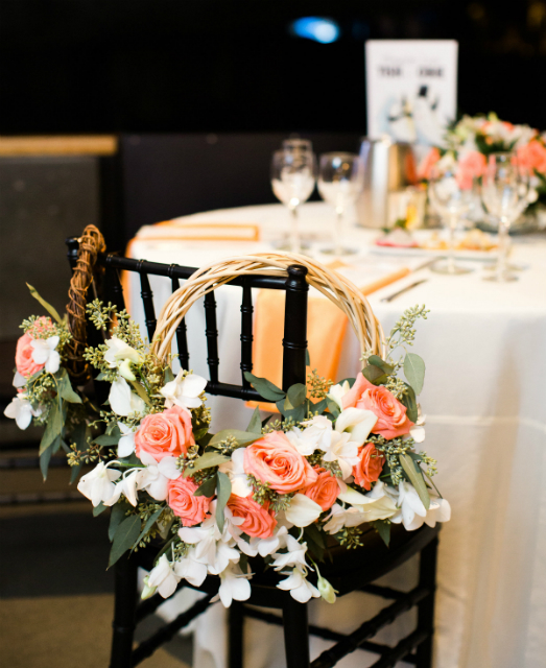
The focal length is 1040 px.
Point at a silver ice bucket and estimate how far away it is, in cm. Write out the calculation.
Pixel: (388, 184)
Endpoints: (384, 137), (392, 225)
Size in the image = √((392 - 384)² + (225 - 137)²) = 88 px
True size ≈ 16.6 cm
Distance = focal length · true size / size in the image = 1040 · 16.6 / 88 = 196.2 cm
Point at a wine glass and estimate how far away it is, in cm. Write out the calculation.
Pixel: (504, 204)
Endpoints: (502, 281), (504, 152)
Size in the image = √((504 - 502)² + (281 - 152)²) = 129 px
True size ≈ 19.3 cm
Distance = focal length · true size / size in the image = 1040 · 19.3 / 129 = 155.6 cm
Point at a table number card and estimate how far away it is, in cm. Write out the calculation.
Pixel: (410, 89)
Endpoints: (406, 141), (414, 40)
Size in the image = √((414 - 406)² + (141 - 40)²) = 101 px
True size ≈ 21.3 cm
Distance = focal length · true size / size in the image = 1040 · 21.3 / 101 = 219.3 cm
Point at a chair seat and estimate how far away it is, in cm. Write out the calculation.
Pixel: (332, 566)
Endpoints: (140, 566), (436, 534)
Size in the image = √((436 - 140)² + (566 - 534)²) = 298 px
True size ≈ 36.0 cm
Distance = focal length · true size / size in the image = 1040 · 36.0 / 298 = 125.6 cm
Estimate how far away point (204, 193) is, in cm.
286.7
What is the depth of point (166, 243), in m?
1.684
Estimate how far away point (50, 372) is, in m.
1.209
